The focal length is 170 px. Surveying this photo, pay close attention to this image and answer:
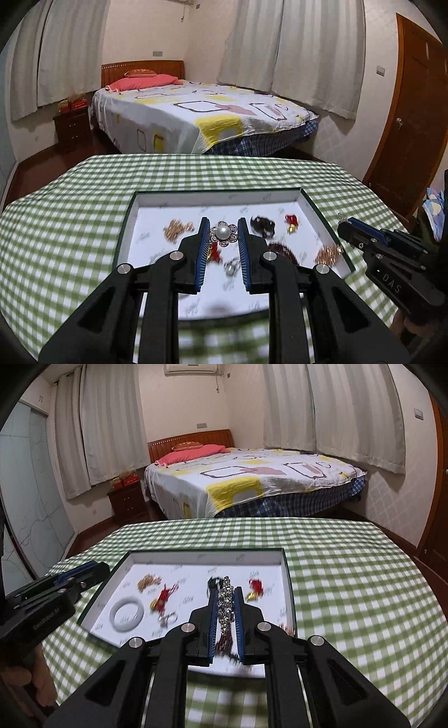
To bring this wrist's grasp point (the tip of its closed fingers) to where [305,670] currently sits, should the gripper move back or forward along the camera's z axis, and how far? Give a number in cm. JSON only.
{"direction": "back", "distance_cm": 7.1}

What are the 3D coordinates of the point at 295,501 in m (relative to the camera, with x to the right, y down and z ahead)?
(0.322, -0.235, 0.739)

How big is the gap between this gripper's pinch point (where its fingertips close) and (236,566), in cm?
18.5

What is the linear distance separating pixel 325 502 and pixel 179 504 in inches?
33.62

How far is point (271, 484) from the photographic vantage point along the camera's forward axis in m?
0.632

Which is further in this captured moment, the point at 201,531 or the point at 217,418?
the point at 217,418

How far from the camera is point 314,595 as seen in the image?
237 millimetres

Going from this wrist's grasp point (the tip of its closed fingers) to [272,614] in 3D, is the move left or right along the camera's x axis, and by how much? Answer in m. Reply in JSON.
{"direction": "right", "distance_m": 0.063}

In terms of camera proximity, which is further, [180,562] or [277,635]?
[180,562]

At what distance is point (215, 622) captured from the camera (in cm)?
8.7

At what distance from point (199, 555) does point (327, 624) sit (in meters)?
0.249

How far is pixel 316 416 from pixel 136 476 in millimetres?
2185

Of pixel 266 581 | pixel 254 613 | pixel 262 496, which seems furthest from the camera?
pixel 262 496

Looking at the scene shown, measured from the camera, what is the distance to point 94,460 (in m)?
1.515

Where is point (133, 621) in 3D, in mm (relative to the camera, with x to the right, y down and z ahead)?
(-150, 114, 231)

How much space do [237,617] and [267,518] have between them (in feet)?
1.471

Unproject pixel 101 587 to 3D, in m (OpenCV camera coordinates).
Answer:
(-0.242, 0.069, 0.262)

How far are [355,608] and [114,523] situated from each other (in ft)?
8.529

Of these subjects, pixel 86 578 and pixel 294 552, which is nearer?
pixel 86 578

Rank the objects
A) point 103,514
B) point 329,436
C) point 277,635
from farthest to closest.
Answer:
point 103,514, point 329,436, point 277,635

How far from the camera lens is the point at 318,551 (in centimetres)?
32.3

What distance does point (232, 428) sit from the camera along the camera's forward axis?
7.685 feet

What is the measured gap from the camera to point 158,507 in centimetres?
220.5

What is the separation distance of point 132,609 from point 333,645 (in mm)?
315

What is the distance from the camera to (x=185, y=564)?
33.7cm

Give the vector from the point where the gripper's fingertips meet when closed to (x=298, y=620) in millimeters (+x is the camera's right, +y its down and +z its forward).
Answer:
(99, 59, 81)

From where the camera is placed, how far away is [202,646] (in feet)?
0.227
